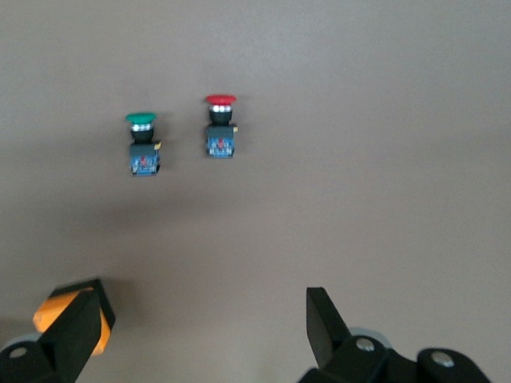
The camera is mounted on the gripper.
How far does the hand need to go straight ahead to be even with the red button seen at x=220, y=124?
about 296 mm
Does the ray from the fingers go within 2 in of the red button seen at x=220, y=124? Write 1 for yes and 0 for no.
0
